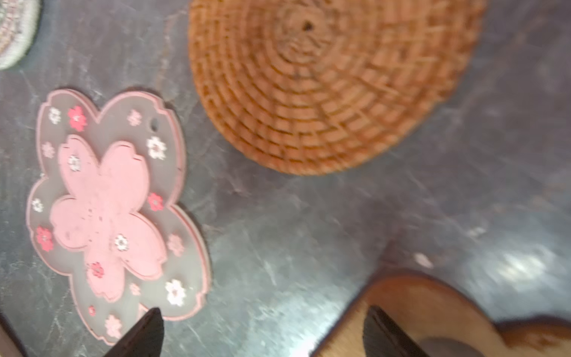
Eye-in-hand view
### Is it the point at 107,256 or the point at 377,152 that's closer to the camera?
The closer one is the point at 377,152.

### Which has the larger distance to the camera, the point at 261,289 or the point at 6,242?
My answer is the point at 6,242.

### Estimate how far from the lens the point at 221,176 is. I need it in inches.
About 4.7 inches.

### distance from camera to the point at 170,106? I need it in inches.
Depth: 4.9 inches.

